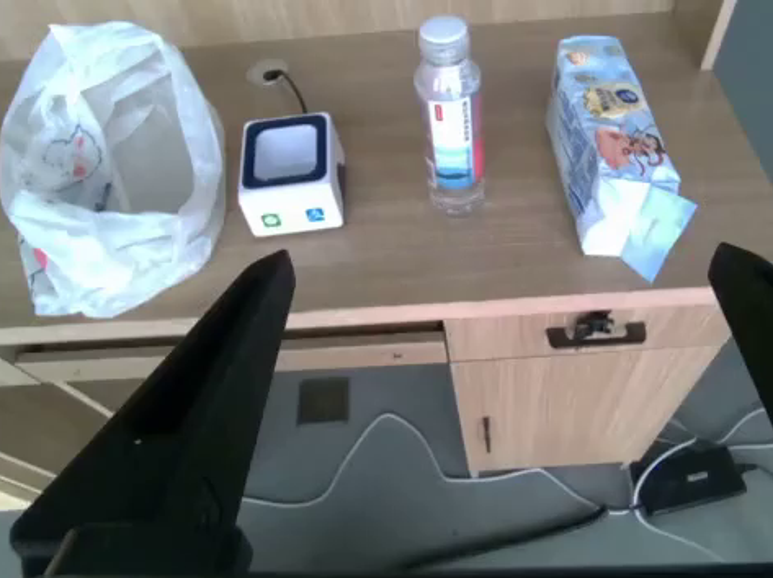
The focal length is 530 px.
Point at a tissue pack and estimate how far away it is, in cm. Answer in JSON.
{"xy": [620, 178], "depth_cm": 44.2}
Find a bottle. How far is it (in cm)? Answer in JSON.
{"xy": [446, 72], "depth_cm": 42.3}
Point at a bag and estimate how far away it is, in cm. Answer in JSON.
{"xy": [111, 185], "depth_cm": 61.0}
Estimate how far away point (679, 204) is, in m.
0.440
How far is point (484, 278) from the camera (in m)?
0.522
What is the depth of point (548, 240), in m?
0.544
